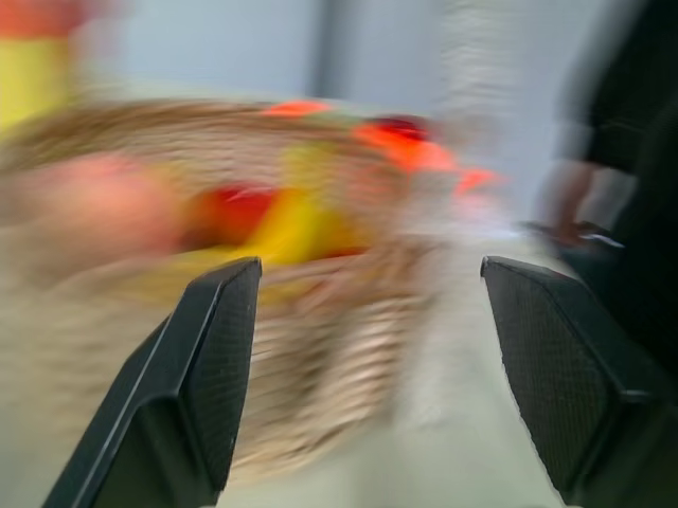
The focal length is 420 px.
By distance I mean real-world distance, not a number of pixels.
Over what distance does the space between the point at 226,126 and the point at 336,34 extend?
669 mm

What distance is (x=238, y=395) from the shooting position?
80 mm

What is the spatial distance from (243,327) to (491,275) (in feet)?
0.195

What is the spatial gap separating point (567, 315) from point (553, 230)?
96.5 cm

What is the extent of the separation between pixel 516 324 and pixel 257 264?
0.191 feet

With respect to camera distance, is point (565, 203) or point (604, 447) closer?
point (604, 447)

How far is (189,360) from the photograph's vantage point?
61 mm

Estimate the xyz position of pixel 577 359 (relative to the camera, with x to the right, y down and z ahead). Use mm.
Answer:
(38, 16, 64)

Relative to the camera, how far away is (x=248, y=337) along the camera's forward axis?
0.089 m

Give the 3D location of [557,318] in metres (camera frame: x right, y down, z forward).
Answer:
(0.038, 0.011, 0.070)

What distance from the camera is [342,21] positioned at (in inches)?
32.03

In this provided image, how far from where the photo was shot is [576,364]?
0.064 m

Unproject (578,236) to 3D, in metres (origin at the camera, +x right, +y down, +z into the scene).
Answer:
(0.513, -0.036, 0.867)

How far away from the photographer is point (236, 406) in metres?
0.078

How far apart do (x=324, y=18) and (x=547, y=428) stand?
2.919ft

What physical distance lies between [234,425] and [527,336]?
2.29 inches

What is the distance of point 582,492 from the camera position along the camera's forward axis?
0.064 metres

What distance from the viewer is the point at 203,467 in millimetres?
67

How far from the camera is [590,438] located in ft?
0.202

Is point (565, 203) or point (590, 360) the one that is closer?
point (590, 360)
